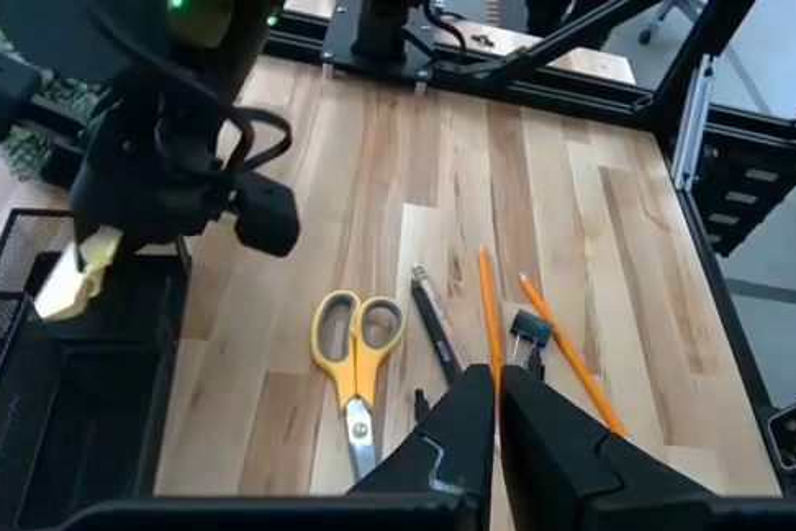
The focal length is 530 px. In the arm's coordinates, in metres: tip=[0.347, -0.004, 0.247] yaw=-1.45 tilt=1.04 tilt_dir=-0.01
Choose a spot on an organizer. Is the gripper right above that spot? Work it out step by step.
Organizer: at (48, 387)
Going straight down, the gripper lands: below the picture
Error right in the picture ~ -0.207 m
Error up in the picture ~ 0.098 m
Picture right, in the arm's axes = (cos(yaw), sin(yaw)) = (cos(-1.45), sin(-1.45)) = (0.121, -0.993)
Picture up, in the arm's axes = (-sin(yaw), cos(yaw)) = (0.993, 0.121)
Move = error right * picture right + error up * picture up = -0.207 * (0.121, -0.993) + 0.098 * (0.993, 0.121) = (0.072, 0.217) m
New position = tip + move = (0.347, -0.004) + (0.072, 0.217) = (0.419, 0.213) m
Length of the move = sqrt(0.072**2 + 0.217**2) = 0.229 m
Lined up (within 0.02 m)? 0.229 >= 0.02, so no
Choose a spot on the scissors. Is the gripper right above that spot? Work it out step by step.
Scissors: at (352, 369)
Going straight down, the gripper lands: below the picture
Error right in the picture ~ -0.036 m
Error up in the picture ~ 0.151 m
Picture right, in the arm's axes = (cos(yaw), sin(yaw)) = (cos(-1.45), sin(-1.45)) = (0.121, -0.993)
Picture up, in the arm's axes = (-sin(yaw), cos(yaw)) = (0.993, 0.121)
Move = error right * picture right + error up * picture up = -0.036 * (0.121, -0.993) + 0.151 * (0.993, 0.121) = (0.146, 0.054) m
New position = tip + move = (0.347, -0.004) + (0.146, 0.054) = (0.493, 0.050) m
Length of the move = sqrt(0.146**2 + 0.054**2) = 0.156 m
Lined up (within 0.02 m)? 0.156 >= 0.02, so no
